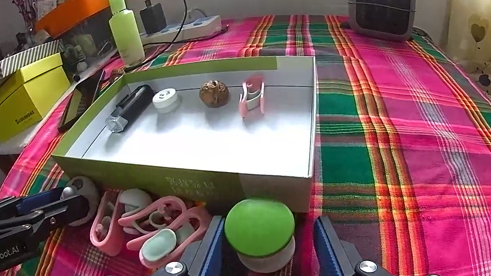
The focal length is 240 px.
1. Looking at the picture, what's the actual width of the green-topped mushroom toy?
3.2 centimetres
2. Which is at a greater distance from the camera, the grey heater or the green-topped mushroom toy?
The grey heater
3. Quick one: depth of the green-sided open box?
13.3 centimetres
